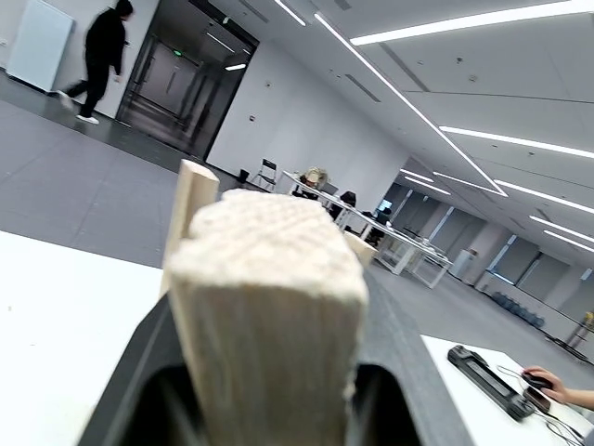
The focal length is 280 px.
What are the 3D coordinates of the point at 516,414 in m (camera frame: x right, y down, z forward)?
(0.541, 0.440, 0.667)

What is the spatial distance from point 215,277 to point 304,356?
0.021 m

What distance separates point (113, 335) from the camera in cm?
31.7

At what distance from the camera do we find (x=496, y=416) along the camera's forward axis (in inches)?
24.69

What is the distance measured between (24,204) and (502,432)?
7.579ft

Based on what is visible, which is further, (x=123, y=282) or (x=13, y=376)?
(x=123, y=282)

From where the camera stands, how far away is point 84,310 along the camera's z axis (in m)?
0.328

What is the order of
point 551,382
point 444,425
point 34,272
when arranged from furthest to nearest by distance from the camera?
point 551,382
point 34,272
point 444,425

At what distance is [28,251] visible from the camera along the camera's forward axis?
0.362 m

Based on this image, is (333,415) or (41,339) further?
(41,339)

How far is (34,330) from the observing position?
0.275 m

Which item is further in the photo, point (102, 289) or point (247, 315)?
point (102, 289)

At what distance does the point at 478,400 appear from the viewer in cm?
65.6

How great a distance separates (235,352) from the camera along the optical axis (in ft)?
0.164

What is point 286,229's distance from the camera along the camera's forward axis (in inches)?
2.53

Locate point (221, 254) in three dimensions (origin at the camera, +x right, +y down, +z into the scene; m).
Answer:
(-0.013, 0.004, 0.053)

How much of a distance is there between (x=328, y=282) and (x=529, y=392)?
1.155m

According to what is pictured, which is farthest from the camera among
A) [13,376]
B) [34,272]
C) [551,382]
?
[551,382]

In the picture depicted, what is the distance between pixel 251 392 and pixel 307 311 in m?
0.019

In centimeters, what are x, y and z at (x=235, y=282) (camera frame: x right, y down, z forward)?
(-0.9, 0.9, 4.7)

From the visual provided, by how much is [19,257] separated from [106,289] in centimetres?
10.5

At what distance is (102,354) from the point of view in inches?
11.46

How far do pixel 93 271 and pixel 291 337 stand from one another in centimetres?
43.7
